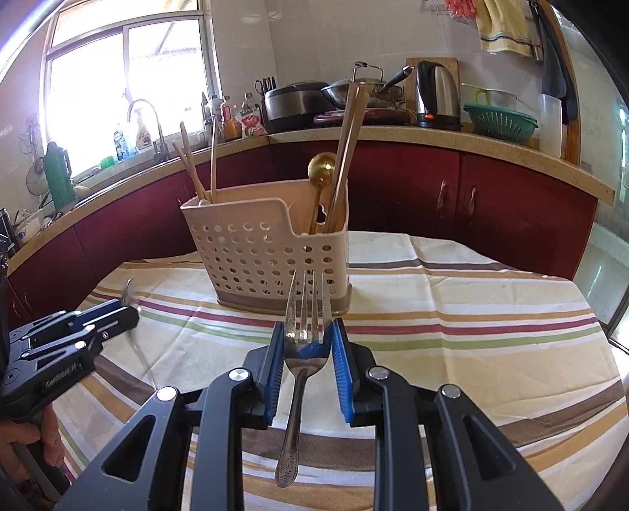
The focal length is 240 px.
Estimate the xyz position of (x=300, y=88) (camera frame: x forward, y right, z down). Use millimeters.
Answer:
(820, -29, -777)

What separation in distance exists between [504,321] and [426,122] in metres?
0.623

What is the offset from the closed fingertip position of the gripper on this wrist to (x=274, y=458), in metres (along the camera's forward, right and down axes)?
(0.023, -0.028, 0.119)

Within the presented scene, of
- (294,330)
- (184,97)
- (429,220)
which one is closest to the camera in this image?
(294,330)

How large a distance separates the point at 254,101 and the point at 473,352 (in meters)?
1.401

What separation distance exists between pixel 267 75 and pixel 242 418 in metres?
1.862

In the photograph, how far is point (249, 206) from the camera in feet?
0.718

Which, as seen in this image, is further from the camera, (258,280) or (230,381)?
(258,280)

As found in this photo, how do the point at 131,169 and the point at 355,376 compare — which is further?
the point at 131,169

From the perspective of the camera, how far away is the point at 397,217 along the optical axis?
0.642 m

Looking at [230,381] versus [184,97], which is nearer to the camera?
[230,381]

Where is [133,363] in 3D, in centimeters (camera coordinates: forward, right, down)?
(24.2, -23.2, 12.5)

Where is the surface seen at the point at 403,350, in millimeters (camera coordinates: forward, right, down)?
(226, 100, 83)

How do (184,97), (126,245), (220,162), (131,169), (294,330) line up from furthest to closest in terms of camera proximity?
(184,97) > (131,169) > (220,162) > (126,245) > (294,330)

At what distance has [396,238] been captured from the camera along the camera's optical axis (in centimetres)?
44.7

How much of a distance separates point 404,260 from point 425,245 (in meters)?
0.084

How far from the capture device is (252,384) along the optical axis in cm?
7.3

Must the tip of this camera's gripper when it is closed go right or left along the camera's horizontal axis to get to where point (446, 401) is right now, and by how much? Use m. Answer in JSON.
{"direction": "right", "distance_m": 0.041}

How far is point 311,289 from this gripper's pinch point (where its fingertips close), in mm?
27

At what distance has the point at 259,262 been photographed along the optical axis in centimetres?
26.1

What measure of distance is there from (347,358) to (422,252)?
0.369 metres

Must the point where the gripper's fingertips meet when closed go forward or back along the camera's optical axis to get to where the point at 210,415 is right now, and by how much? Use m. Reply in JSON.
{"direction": "back", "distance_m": 0.075}

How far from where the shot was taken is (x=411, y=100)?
806mm

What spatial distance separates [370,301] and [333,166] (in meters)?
0.168

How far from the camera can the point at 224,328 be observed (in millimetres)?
286

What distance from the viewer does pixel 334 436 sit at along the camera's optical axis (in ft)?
0.541

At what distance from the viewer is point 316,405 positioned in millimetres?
192
